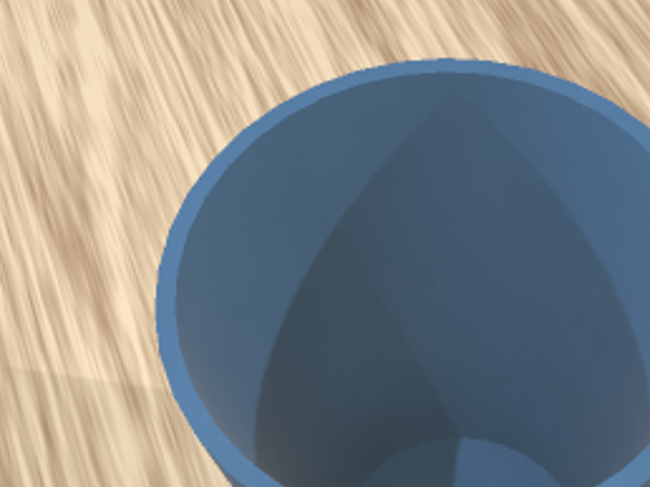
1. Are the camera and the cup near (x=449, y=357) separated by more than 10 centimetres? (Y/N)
Y
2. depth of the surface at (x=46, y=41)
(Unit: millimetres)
385 millimetres
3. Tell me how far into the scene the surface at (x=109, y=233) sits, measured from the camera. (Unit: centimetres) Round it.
34 centimetres
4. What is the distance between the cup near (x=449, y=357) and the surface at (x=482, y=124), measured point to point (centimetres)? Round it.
7 centimetres
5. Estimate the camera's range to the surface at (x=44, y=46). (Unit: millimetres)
384 millimetres
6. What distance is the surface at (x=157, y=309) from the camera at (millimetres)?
198 millimetres
